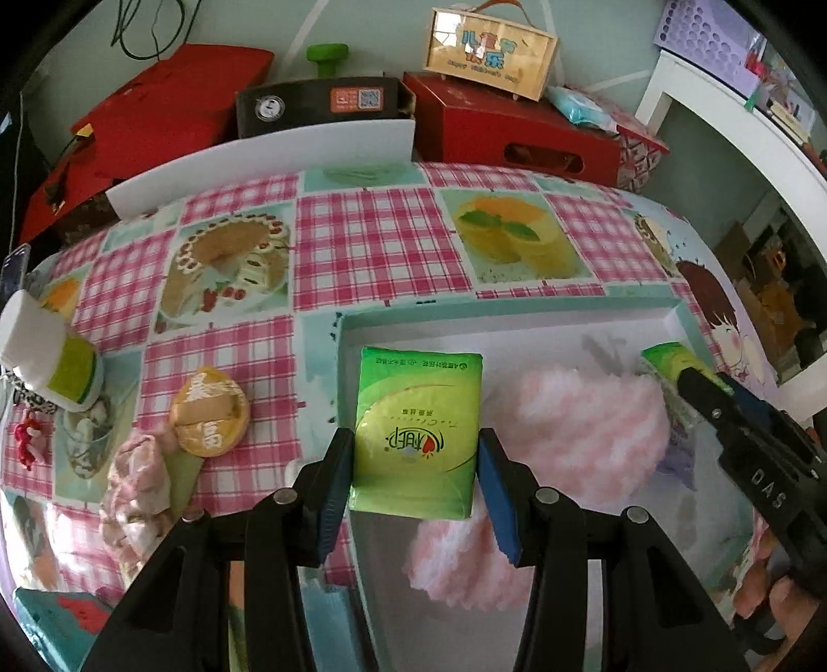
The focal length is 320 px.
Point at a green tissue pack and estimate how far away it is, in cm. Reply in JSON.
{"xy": [416, 432], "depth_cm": 10.7}
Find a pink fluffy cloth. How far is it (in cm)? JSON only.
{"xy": [579, 414], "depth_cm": 12.1}
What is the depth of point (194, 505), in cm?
13.2
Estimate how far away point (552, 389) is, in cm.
12.5
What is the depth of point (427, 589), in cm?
11.2
